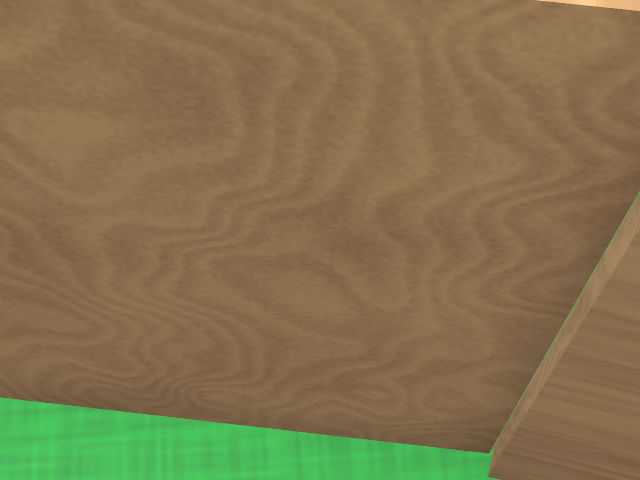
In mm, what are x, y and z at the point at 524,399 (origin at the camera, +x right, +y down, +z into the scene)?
(77, 60, 423)

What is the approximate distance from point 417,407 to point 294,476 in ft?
0.23

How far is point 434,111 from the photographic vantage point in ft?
0.86

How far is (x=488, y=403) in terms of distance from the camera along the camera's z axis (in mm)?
435

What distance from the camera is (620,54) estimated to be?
0.771ft

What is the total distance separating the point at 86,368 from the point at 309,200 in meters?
0.18

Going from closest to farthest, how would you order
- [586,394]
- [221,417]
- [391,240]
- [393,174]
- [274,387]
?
[393,174] → [391,240] → [586,394] → [274,387] → [221,417]

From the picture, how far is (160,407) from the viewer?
48.5 centimetres

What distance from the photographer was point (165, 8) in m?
0.24

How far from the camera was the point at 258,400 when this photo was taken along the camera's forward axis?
18.20 inches

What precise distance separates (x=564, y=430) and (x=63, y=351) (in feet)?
0.63

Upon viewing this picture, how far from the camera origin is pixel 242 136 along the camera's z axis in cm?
28.0

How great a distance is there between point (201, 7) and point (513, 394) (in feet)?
0.78

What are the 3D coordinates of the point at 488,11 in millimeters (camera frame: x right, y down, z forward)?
(34, -46, 227)

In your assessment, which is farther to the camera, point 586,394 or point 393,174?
point 586,394

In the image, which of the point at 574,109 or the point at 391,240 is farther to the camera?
the point at 391,240

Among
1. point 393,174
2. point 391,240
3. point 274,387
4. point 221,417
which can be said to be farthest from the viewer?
point 221,417

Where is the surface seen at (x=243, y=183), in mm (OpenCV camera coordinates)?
(-21, -15, 302)

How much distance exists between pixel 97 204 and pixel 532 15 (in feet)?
0.48

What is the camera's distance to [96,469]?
485 millimetres

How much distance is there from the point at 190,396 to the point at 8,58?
233 mm

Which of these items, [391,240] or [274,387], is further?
[274,387]

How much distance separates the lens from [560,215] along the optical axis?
298 mm
